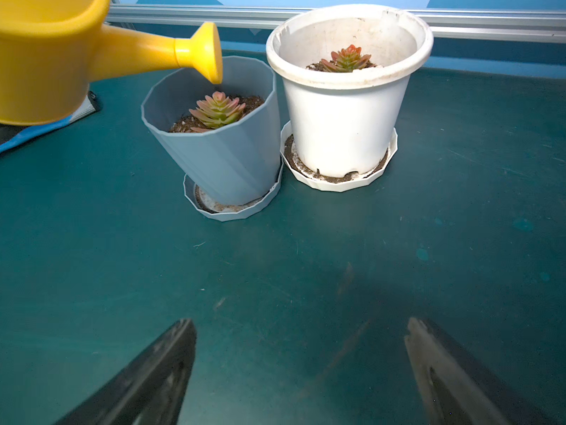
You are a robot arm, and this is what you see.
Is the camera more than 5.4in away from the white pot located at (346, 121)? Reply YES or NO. YES
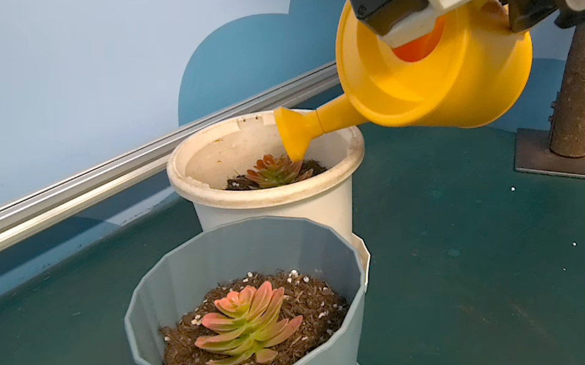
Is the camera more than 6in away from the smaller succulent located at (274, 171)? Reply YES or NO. YES
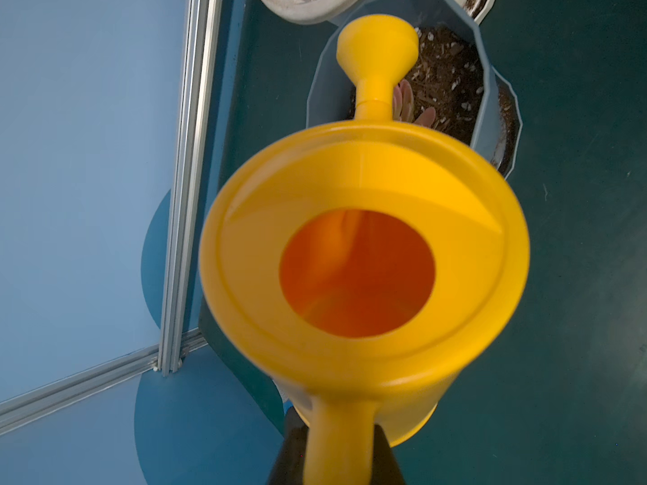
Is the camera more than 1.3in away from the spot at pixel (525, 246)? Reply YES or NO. YES
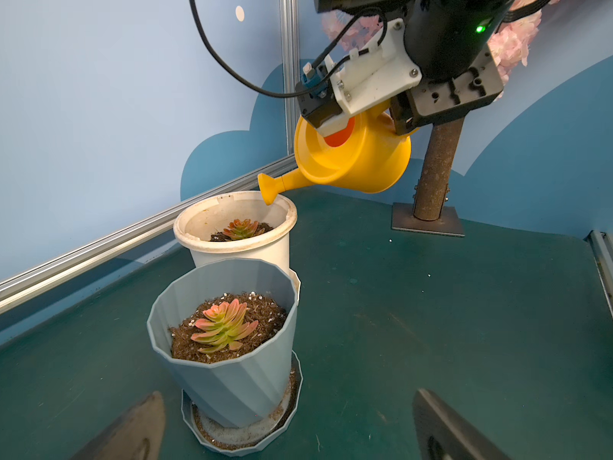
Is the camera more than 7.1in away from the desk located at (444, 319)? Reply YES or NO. YES
